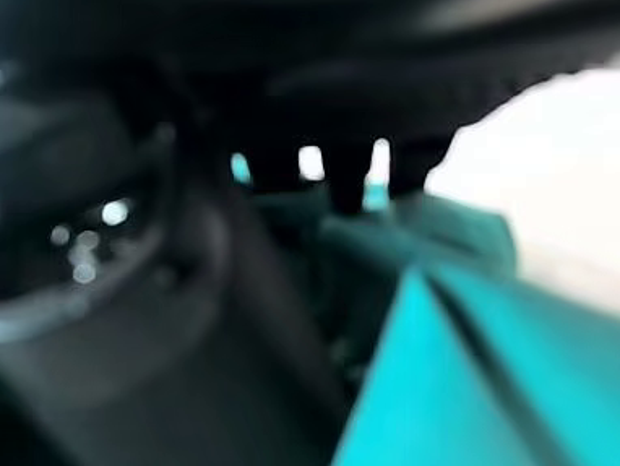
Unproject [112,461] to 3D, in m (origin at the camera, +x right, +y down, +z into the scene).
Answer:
(-0.025, 0.029, 0.068)

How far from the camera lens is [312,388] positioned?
74 mm

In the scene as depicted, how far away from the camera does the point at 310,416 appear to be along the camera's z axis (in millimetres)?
74

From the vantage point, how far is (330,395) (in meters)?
0.076

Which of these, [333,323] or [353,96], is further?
[333,323]

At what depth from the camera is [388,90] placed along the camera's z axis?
0.065 m

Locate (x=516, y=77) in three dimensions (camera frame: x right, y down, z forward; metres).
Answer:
(0.028, -0.021, 0.064)

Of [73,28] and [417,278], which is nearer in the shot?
[73,28]

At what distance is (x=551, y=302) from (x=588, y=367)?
0.038 feet

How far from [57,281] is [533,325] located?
0.068m

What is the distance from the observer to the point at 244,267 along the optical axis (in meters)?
0.065

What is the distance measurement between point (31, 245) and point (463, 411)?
6.1cm

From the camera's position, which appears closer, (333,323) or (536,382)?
(536,382)

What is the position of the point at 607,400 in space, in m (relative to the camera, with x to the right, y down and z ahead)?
(0.044, 0.024, 0.072)

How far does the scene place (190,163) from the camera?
0.063 metres

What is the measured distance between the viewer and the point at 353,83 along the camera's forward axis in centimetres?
6.3

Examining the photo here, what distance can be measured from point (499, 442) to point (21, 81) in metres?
0.074

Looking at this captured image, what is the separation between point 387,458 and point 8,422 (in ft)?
0.240

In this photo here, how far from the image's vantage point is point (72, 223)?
0.065 metres

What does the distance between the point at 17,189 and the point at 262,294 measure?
0.107 feet

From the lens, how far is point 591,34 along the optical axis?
0.057 metres
